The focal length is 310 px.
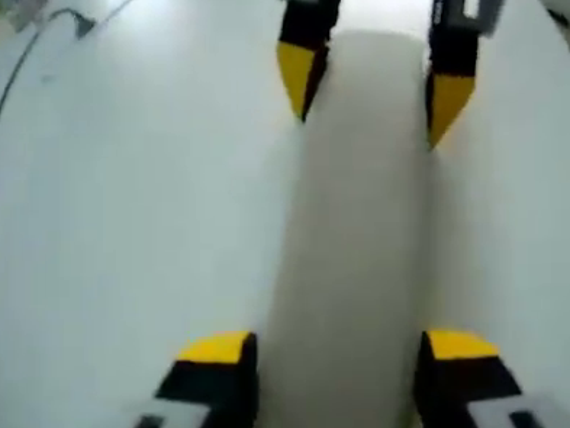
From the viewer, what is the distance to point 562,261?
0.11 meters

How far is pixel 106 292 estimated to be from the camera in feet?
0.49

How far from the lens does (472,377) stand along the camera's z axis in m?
0.06

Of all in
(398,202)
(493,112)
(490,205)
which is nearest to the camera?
(398,202)

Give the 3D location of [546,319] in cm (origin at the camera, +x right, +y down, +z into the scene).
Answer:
(12.8, 5.7, 10.4)

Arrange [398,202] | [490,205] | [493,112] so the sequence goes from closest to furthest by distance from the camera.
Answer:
[398,202] < [490,205] < [493,112]

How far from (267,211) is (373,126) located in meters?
0.07

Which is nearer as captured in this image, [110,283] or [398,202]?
[398,202]

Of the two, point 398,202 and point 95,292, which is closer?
point 398,202

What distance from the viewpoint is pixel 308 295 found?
103mm

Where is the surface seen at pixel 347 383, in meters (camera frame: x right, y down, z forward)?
(0.019, 0.057, 0.089)

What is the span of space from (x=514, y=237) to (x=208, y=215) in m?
0.16

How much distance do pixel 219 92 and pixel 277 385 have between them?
179 millimetres

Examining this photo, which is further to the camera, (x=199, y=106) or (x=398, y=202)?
(x=199, y=106)

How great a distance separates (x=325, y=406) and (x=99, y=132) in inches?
9.31

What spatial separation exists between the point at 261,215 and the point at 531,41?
29.5cm

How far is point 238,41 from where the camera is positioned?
219 millimetres

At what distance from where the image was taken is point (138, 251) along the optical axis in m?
0.16

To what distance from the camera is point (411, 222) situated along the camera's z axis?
4.25 inches

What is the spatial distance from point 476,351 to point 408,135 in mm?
97

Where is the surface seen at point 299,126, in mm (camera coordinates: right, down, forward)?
(8, -50, 171)

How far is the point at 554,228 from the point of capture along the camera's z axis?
12.0 cm

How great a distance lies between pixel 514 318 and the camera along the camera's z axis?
10.9 cm
